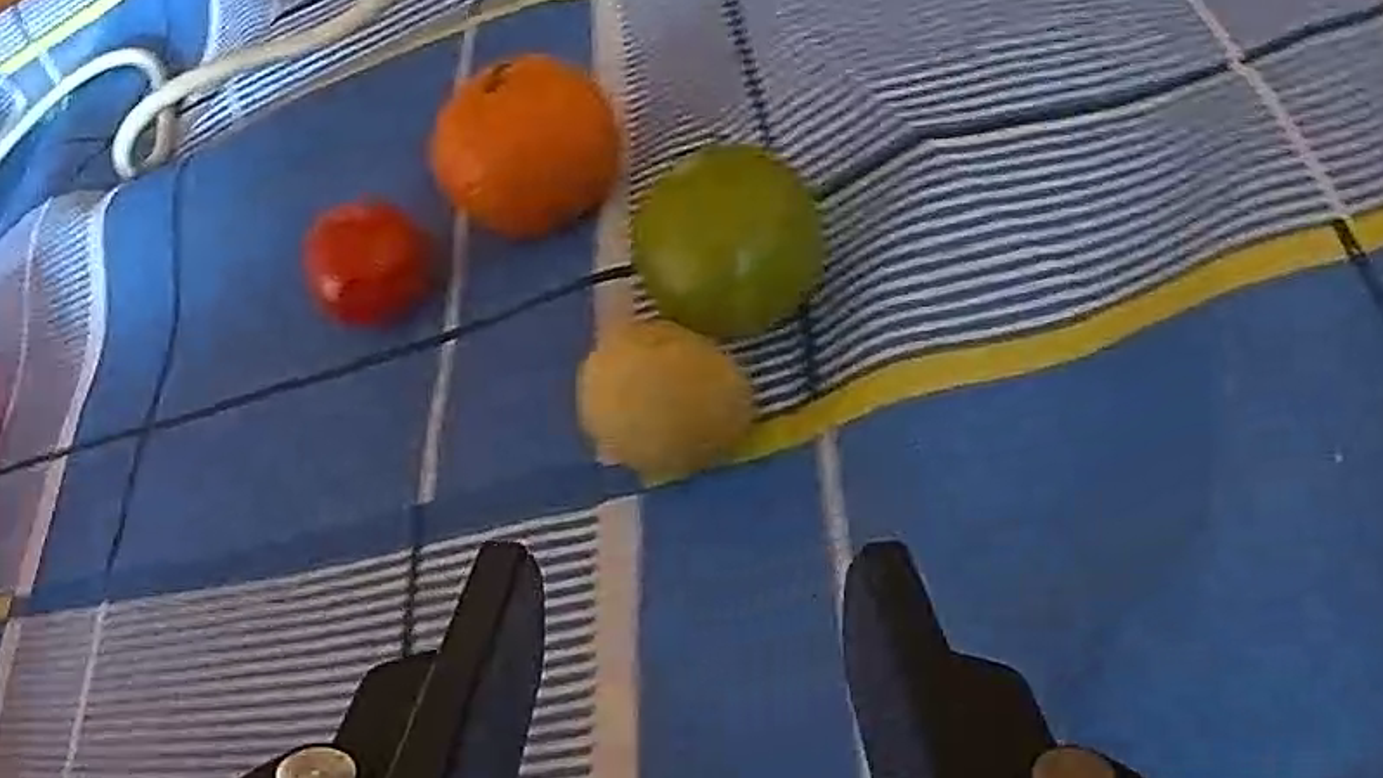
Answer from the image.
> If the red fruit at <371, 260> and the green fruit at <728, 229> traded places in a tray, with the red fruit at <371, 260> moving to where the green fruit at <728, 229> is, which way in the image would the red fruit at <371, 260> move, left or right?
right
> Taking error as where the robot ended minus where it should be, in image x increasing rightward: if it should be at the red fruit at <371, 260> but ended at the green fruit at <728, 229>, is the error positive or negative?
positive
